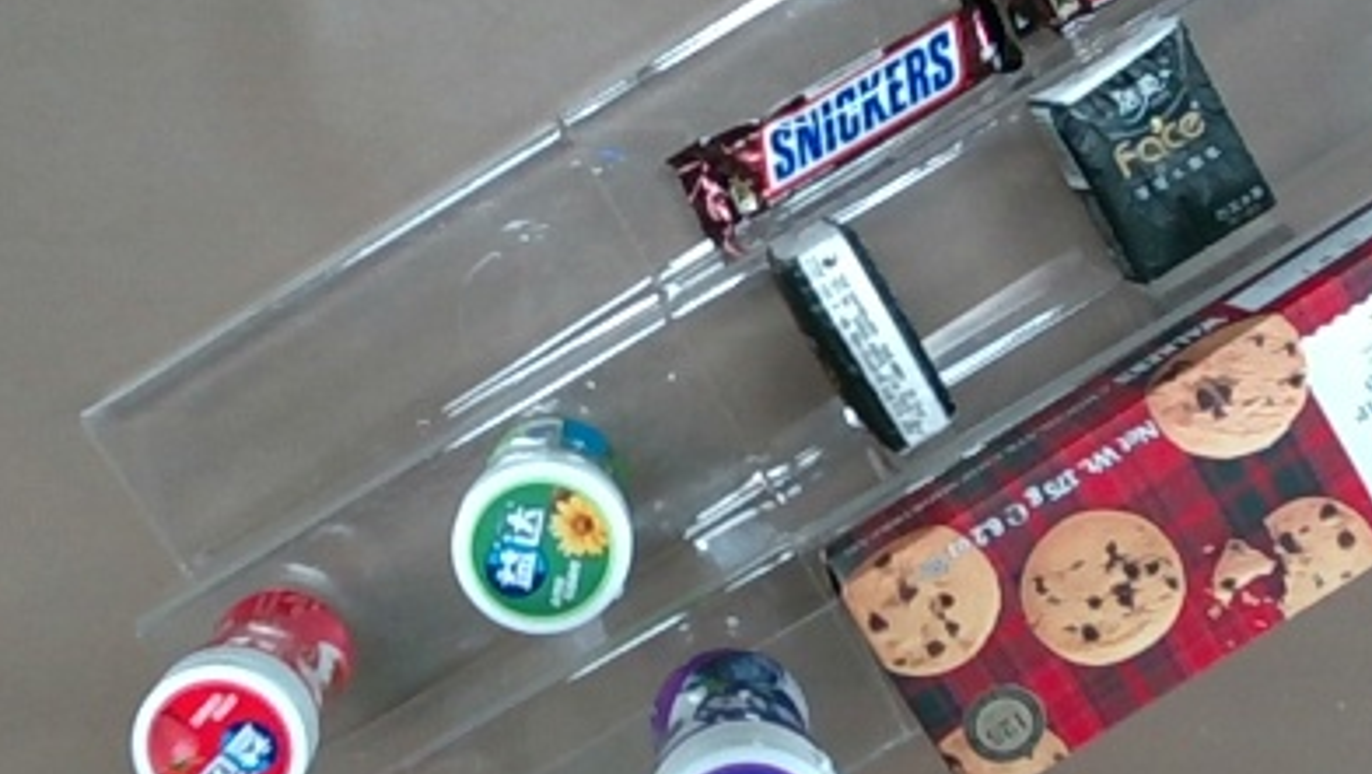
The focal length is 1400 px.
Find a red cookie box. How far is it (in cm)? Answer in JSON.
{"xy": [1272, 467], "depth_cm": 40.3}
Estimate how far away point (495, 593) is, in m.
0.412
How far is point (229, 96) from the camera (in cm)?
56.1
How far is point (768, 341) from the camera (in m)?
0.580
